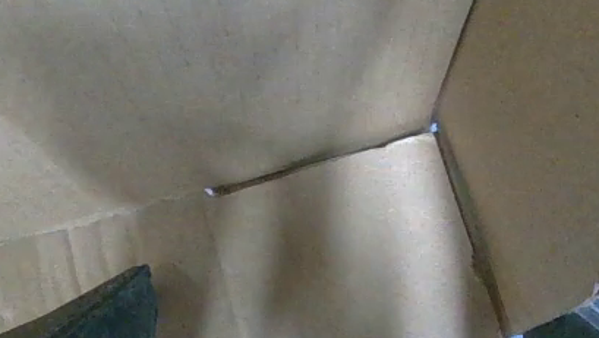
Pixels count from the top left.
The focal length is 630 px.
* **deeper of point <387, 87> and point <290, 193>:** point <290, 193>
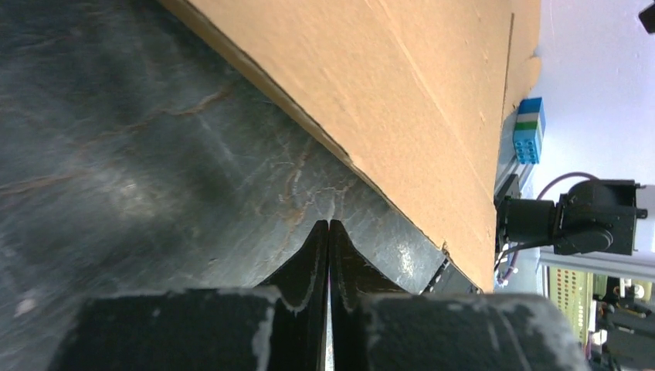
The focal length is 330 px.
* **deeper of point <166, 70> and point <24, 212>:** point <166, 70>
